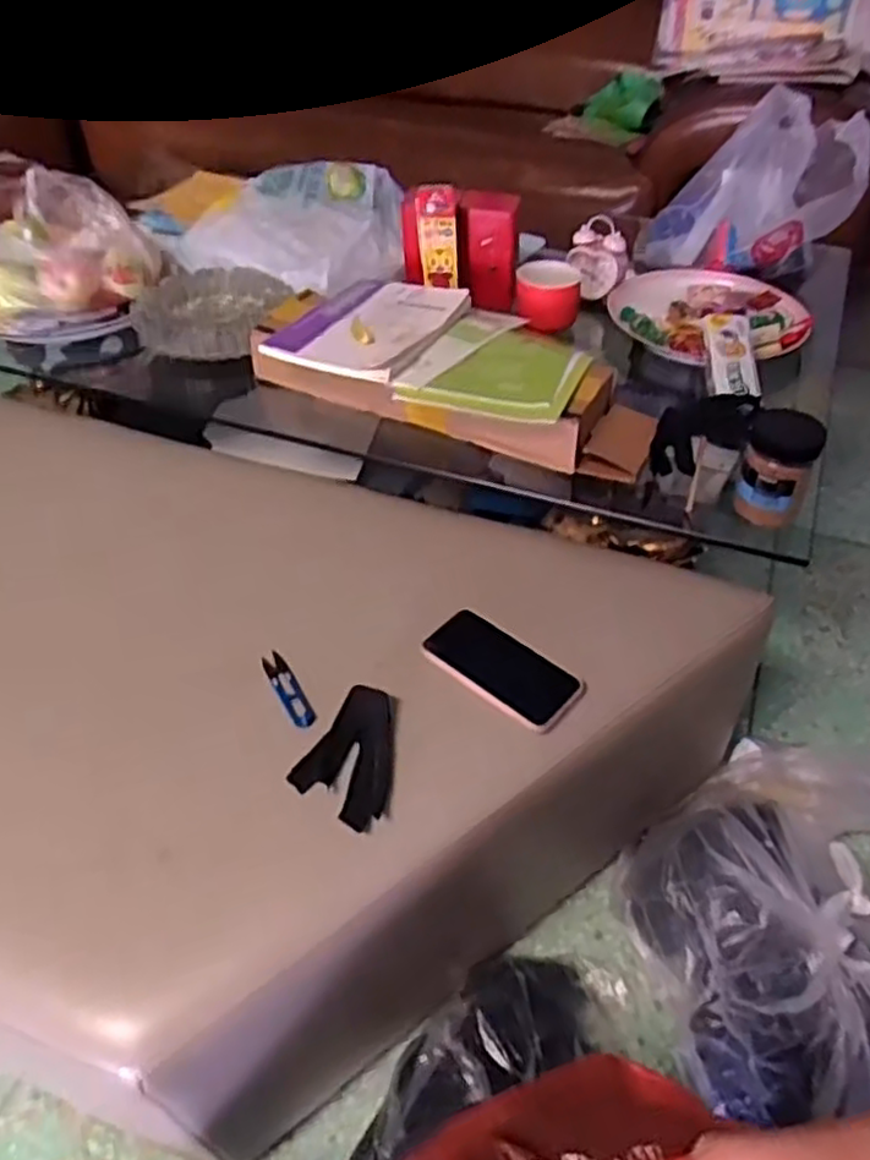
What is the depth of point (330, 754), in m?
0.72
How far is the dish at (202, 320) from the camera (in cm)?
118.9
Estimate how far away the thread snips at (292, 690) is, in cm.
79.7
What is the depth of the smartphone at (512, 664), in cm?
81.9
